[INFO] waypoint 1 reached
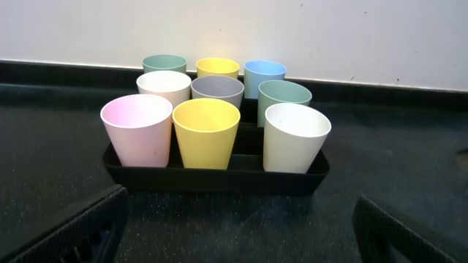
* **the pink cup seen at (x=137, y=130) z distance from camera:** 24 centimetres
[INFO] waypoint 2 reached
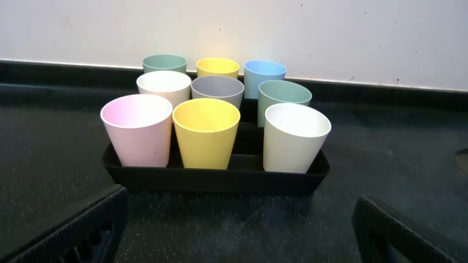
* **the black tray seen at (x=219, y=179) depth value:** 27 centimetres
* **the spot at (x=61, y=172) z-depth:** 30 centimetres
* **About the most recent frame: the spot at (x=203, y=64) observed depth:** 41 centimetres
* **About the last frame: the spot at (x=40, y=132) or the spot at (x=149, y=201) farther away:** the spot at (x=40, y=132)
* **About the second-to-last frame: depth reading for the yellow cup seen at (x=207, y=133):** 23 centimetres
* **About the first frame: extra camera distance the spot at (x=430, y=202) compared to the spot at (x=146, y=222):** 5 centimetres
